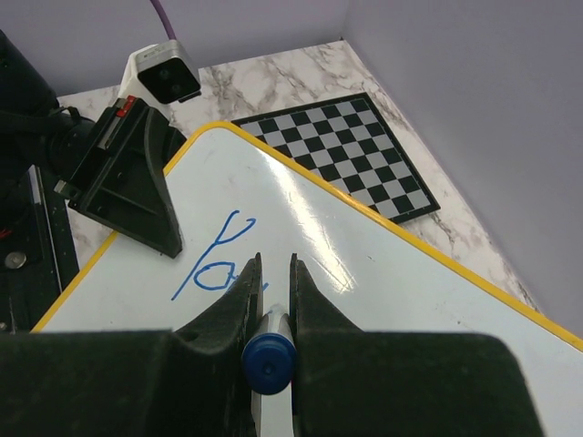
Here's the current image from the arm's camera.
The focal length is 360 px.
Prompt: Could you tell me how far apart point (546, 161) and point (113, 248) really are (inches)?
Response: It's about 24 inches.

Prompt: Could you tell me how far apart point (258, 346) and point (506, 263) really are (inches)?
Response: It's about 29 inches.

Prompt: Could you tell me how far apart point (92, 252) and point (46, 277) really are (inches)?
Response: It's about 3 inches.

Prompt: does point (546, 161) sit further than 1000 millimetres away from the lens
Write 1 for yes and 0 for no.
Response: 0

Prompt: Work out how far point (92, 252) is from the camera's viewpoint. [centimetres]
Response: Around 58 centimetres.

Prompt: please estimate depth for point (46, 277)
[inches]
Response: I'd estimate 22 inches.

